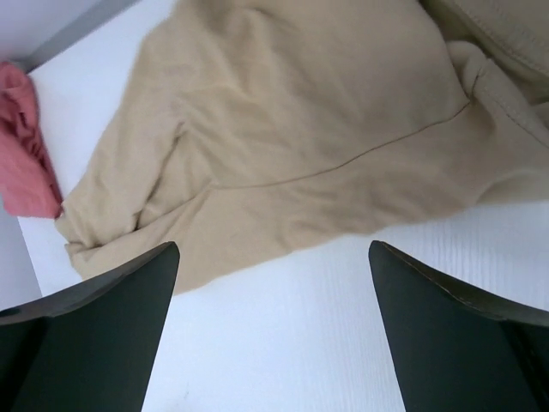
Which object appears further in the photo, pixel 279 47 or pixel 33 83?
pixel 33 83

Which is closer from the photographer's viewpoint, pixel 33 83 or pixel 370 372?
pixel 370 372

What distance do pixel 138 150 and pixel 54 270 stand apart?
1.420 ft

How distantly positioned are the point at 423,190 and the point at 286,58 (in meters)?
0.147

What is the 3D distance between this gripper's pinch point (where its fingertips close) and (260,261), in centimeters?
17.0

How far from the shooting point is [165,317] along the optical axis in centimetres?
13.5

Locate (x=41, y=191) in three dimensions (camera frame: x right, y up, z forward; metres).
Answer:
(-0.375, 0.024, 0.522)

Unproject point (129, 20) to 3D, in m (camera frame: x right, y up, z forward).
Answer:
(-0.165, 0.206, 0.366)

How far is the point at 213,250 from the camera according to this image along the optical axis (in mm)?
338

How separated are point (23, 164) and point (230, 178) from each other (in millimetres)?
399

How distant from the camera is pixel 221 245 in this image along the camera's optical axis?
33.0cm

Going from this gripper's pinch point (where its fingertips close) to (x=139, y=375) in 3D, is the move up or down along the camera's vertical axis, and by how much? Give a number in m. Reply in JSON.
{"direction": "down", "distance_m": 0.038}

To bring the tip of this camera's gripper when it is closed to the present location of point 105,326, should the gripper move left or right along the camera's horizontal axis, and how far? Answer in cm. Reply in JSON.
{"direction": "left", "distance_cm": 4.5}

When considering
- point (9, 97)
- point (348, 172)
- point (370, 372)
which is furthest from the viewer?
point (9, 97)

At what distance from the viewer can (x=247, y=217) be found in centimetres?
30.6

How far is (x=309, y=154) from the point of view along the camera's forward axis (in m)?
0.273

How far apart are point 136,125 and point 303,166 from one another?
0.729 ft

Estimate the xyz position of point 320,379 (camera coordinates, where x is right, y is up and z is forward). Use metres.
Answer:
(0.041, -0.168, 0.324)

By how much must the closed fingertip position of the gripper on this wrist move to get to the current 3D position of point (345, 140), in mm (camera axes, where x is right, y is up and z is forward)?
(52, 68, 105)

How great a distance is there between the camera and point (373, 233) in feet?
0.871

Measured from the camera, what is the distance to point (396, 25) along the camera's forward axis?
223mm

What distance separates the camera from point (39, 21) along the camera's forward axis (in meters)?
0.394

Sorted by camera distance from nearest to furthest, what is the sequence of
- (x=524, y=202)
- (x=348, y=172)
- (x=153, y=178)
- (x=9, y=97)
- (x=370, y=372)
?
(x=524, y=202) < (x=348, y=172) < (x=370, y=372) < (x=153, y=178) < (x=9, y=97)

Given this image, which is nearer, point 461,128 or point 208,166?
point 461,128

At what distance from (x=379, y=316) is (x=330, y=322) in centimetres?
4.8

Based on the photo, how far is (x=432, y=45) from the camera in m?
0.212
